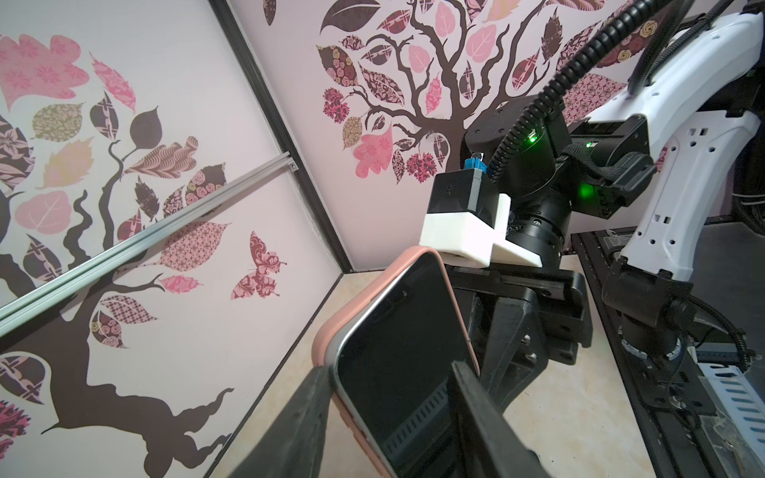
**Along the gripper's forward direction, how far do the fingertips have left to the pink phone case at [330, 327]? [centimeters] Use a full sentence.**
The axial distance from the jaws to the pink phone case at [330, 327] is 1.7 centimeters.

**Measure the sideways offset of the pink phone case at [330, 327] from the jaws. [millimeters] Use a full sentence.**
I need to move sideways to line up with the pink phone case at [330, 327], and the move is 21 millimeters left.

